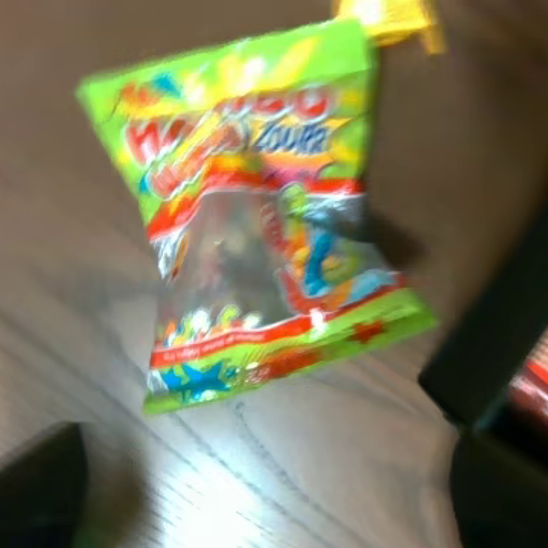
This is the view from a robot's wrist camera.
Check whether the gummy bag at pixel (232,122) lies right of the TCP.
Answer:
no
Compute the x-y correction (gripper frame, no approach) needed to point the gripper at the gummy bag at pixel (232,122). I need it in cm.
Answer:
Move the gripper 2 cm left and 3 cm up.
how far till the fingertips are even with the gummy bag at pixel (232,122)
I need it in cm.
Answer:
Around 18 cm forward.
